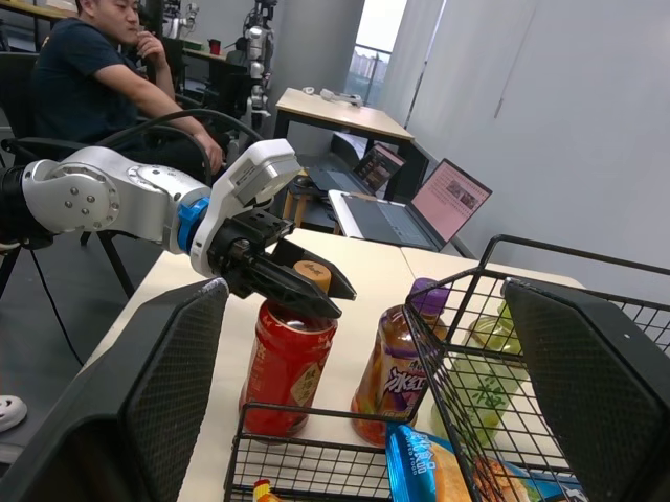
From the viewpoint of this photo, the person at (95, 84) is 110.5 cm away.
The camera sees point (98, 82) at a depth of 110.0 cm.
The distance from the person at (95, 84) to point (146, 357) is 131.4 cm.
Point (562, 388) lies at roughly 7.7 cm from the camera.
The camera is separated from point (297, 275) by 27.0 cm.
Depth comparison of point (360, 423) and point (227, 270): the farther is point (360, 423).
